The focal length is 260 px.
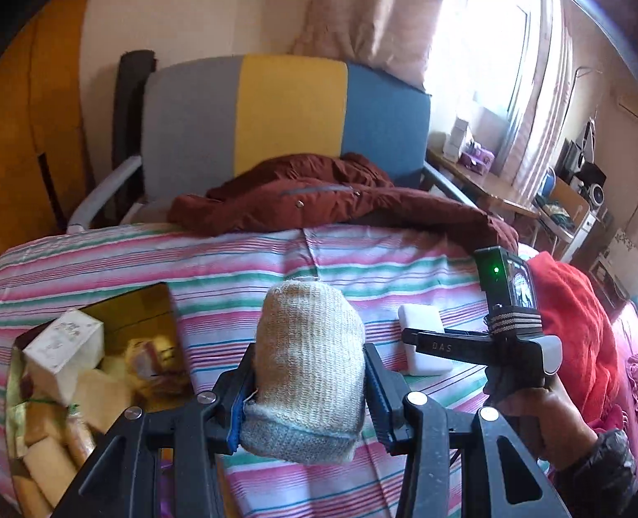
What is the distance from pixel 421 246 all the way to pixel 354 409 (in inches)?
17.14

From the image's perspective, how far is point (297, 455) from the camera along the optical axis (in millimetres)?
72

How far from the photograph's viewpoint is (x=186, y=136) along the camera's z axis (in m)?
0.75

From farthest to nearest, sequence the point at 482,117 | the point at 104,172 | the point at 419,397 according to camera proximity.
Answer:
the point at 482,117 → the point at 104,172 → the point at 419,397

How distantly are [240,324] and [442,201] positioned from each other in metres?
0.42

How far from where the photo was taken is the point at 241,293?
313mm

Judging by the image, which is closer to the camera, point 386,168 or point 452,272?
point 452,272

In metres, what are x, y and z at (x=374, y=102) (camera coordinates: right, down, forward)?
(0.212, -0.597, 0.821)

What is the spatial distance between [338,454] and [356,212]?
16.22 inches

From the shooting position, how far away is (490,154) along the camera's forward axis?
1132 mm

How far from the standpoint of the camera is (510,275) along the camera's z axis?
0.556 feet

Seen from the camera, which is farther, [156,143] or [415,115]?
[415,115]

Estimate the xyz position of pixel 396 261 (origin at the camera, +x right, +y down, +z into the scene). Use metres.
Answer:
(0.131, 0.003, 0.419)

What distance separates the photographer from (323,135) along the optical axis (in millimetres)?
849

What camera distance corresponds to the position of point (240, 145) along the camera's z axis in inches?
31.98

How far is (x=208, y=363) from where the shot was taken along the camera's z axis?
0.770 feet

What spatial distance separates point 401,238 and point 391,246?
0.137 ft
